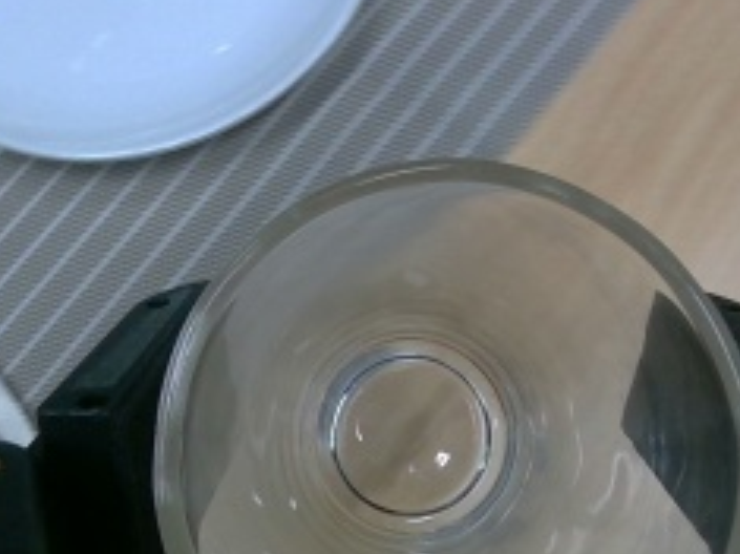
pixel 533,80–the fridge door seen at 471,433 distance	Can't see any fridge door.
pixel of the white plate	114,26
